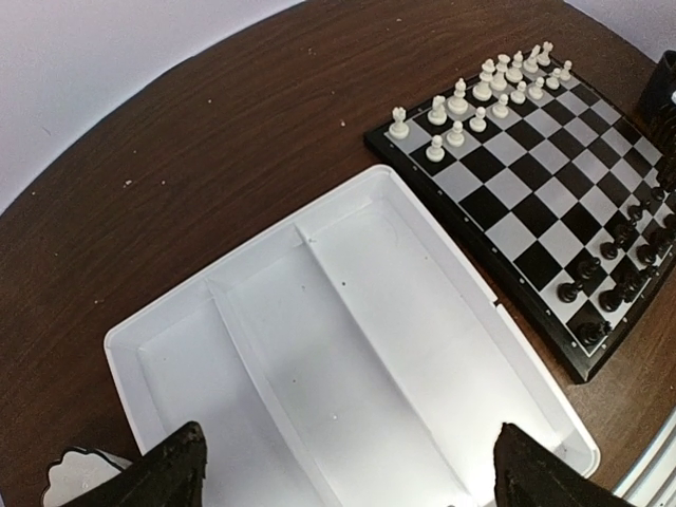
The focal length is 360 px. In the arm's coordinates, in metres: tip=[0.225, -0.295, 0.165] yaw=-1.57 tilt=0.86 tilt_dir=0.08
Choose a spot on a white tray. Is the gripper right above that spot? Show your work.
White tray: pixel (351, 369)
Where the gripper would land: (370, 429)
Error right in the picture ≈ -0.014 m
Error up in the picture ≈ 0.044 m
Picture right, in the arm's axes = (cos(yaw), sin(yaw)) = (cos(-1.57), sin(-1.57)) = (0.001, -1.000)
Picture up, in the arm's axes = (-sin(yaw), cos(yaw)) = (1.000, 0.001)
Move = error right × picture right + error up × picture up = -0.014 × (0.001, -1.000) + 0.044 × (1.000, 0.001) = (0.044, 0.014) m
New position = tip + move = (0.225, -0.295) + (0.044, 0.014) = (0.269, -0.281) m
Length of the move = √(0.044² + 0.014²) = 0.046 m
Lined up (within 0.02 m)? 0.046 ≥ 0.02, so no
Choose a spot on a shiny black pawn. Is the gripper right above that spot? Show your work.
Shiny black pawn: pixel (566, 290)
Where the gripper would land: (370, 429)
Error right in the picture ≈ 0.150 m
Error up in the picture ≈ 0.088 m
Picture right, in the arm's axes = (cos(yaw), sin(yaw)) = (cos(-1.57), sin(-1.57)) = (0.001, -1.000)
Picture up, in the arm's axes = (-sin(yaw), cos(yaw)) = (1.000, 0.001)
Move = error right × picture right + error up × picture up = 0.150 × (0.001, -1.000) + 0.088 × (1.000, 0.001) = (0.088, -0.150) m
New position = tip + move = (0.225, -0.295) + (0.088, -0.150) = (0.313, -0.445) m
Length of the move = √(0.088² + (-0.150)²) = 0.174 m
Lined up (within 0.02 m)? 0.174 ≥ 0.02, so no
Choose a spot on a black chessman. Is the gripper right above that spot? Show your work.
Black chessman: pixel (593, 333)
Where the gripper would land: (370, 429)
Error right in the picture ≈ 0.168 m
Error up in the picture ≈ 0.054 m
Picture right, in the arm's axes = (cos(yaw), sin(yaw)) = (cos(-1.57), sin(-1.57)) = (0.001, -1.000)
Picture up, in the arm's axes = (-sin(yaw), cos(yaw)) = (1.000, 0.001)
Move = error right × picture right + error up × picture up = 0.168 × (0.001, -1.000) + 0.054 × (1.000, 0.001) = (0.054, -0.168) m
New position = tip + move = (0.225, -0.295) + (0.054, -0.168) = (0.279, -0.463) m
Length of the move = √(0.054² + (-0.168)²) = 0.176 m
Lined up (within 0.02 m)? 0.176 ≥ 0.02, so no
